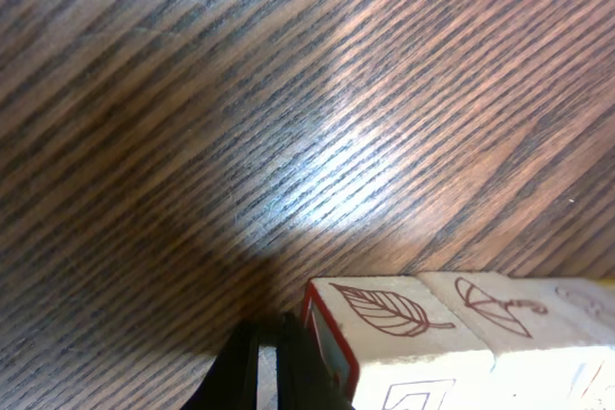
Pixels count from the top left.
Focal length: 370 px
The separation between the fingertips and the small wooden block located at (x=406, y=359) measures 1.5 inches.
